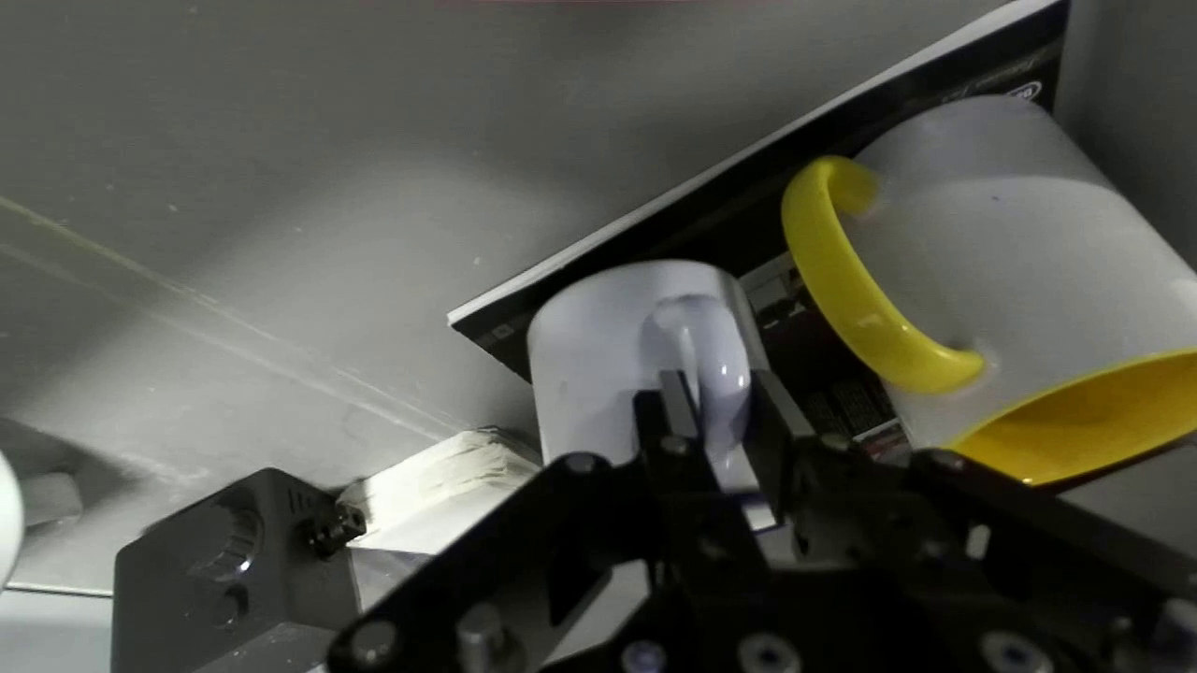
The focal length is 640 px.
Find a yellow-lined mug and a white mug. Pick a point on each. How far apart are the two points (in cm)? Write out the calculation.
Yellow-lined mug: at (1003, 288), depth ≈ 16.3 cm
White mug: at (655, 316), depth ≈ 18.1 cm
Gap across the image ≈ 8.7 cm
Depth gap = 18.1 − 16.3 = 1.8 cm
Total distance = √(gap across the image² + depth gap²) = √(8.7² + 1.8²) = 8.9 cm
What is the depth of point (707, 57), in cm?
17.0
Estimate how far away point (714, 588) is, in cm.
8.2
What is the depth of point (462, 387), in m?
0.265
